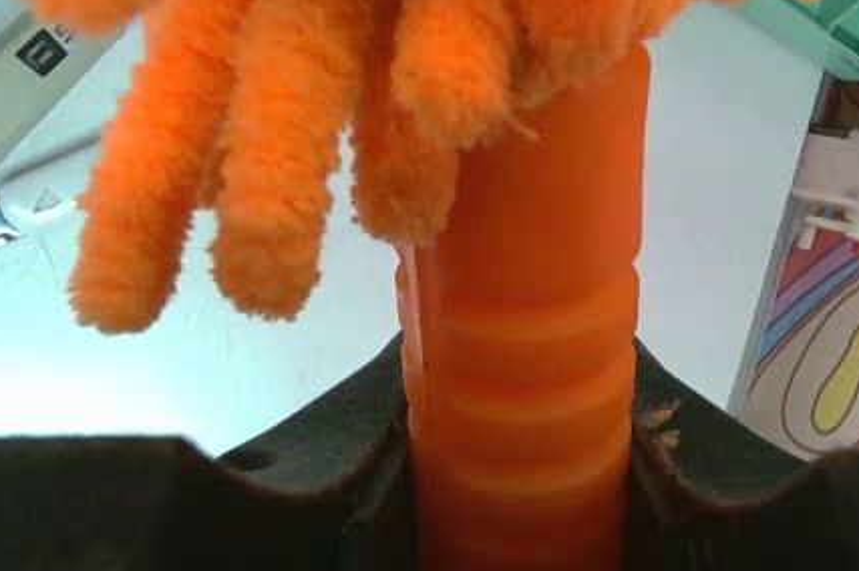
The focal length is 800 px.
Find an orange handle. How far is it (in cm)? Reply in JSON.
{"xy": [520, 302], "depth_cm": 7.7}
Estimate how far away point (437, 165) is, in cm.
6.5
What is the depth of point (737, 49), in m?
0.574
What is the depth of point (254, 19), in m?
0.062
